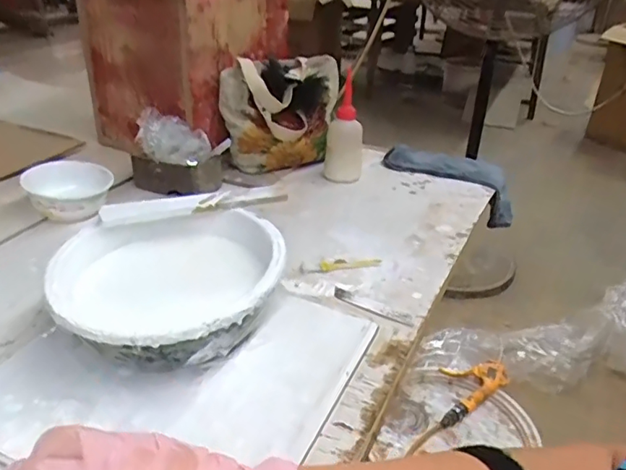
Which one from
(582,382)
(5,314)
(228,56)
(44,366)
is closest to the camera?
(44,366)

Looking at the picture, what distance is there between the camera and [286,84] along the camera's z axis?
86.0 cm

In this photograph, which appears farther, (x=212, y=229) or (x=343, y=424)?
(x=212, y=229)

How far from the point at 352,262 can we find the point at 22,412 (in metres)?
0.381

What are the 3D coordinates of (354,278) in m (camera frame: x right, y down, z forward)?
(0.049, 0.052, 0.638)

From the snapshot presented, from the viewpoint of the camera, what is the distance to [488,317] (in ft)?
5.623

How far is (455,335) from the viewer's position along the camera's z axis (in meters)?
1.366

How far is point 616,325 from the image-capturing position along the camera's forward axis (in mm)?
1445

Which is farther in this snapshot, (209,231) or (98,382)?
(209,231)

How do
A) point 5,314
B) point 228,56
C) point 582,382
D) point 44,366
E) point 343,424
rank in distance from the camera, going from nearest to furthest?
point 343,424 → point 44,366 → point 5,314 → point 228,56 → point 582,382

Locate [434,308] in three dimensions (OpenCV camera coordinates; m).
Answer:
(0.375, 0.226, 1.657)

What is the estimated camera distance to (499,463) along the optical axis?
28.4 centimetres

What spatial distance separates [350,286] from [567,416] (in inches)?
47.12

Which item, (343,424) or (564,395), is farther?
(564,395)

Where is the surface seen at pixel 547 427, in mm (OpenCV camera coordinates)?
(658, 541, 1511)

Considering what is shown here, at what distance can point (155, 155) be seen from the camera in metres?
0.795

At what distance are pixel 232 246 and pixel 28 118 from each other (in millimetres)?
963

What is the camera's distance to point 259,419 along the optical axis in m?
0.448

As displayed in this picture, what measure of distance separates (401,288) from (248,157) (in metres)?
0.378

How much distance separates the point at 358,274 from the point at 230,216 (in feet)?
0.559

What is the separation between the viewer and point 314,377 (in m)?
0.498

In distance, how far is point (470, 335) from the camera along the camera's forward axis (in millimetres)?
1397

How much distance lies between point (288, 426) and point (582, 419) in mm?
1386
